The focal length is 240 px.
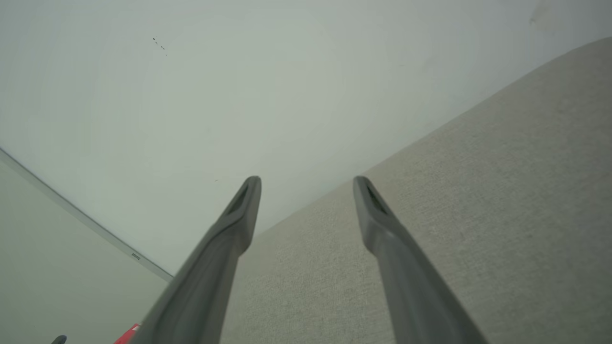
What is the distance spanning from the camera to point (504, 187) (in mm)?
231

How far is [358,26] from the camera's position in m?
0.48

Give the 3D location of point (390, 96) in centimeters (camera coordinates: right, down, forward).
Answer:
(19.8, -16.8, 54.0)

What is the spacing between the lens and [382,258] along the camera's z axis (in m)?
0.07

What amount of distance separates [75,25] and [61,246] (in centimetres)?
76.1

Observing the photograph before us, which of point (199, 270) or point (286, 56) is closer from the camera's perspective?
point (199, 270)

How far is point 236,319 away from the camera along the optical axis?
36.6cm

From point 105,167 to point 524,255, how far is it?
1.06 metres

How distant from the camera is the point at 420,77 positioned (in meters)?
0.51

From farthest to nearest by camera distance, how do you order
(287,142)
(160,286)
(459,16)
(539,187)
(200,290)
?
(160,286) > (287,142) > (459,16) > (539,187) > (200,290)

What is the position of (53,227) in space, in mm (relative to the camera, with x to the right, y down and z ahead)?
(-934, 219, 820)

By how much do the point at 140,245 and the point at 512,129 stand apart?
123.7 centimetres

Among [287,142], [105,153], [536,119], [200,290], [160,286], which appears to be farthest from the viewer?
[160,286]

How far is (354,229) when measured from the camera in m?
0.34

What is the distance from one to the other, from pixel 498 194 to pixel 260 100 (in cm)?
51.4

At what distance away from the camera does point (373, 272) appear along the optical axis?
26.1 centimetres

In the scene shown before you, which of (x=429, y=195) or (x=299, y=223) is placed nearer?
(x=429, y=195)

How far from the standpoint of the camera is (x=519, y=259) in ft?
0.58

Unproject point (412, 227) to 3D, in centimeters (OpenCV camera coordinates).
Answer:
(12.5, 6.8, 27.0)

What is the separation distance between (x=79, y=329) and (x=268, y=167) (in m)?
0.89

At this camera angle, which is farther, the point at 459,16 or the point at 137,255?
the point at 137,255

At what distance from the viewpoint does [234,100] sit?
23.67 inches

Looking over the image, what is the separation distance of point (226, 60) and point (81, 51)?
416 mm
